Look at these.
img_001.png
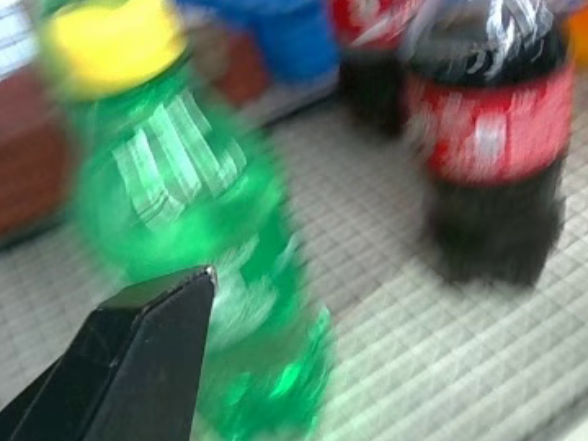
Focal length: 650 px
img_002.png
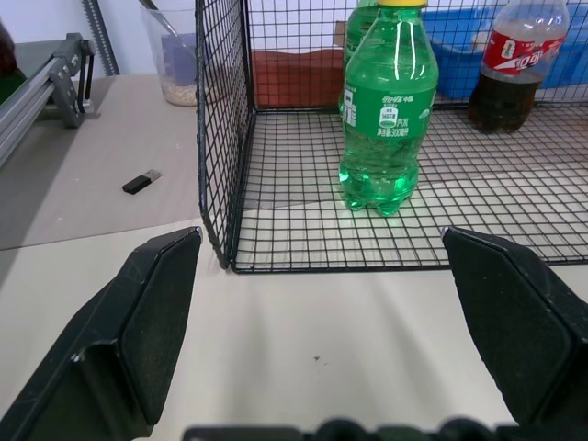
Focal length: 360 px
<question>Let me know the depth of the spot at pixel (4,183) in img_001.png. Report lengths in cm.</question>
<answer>Approximately 36.9 cm.</answer>
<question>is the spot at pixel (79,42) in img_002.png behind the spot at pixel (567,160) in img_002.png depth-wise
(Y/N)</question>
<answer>Y.</answer>
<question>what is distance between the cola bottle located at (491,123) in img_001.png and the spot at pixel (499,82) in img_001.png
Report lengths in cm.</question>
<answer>Approximately 1.5 cm.</answer>
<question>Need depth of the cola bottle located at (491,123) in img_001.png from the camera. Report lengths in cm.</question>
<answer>Approximately 22.7 cm.</answer>
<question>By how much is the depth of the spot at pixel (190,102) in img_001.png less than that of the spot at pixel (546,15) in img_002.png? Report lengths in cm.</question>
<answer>14.9 cm.</answer>
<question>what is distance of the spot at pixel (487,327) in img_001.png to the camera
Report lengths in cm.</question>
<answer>Approximately 26.6 cm.</answer>
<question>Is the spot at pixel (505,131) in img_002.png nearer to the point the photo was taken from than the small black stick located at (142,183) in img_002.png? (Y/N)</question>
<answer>N.</answer>
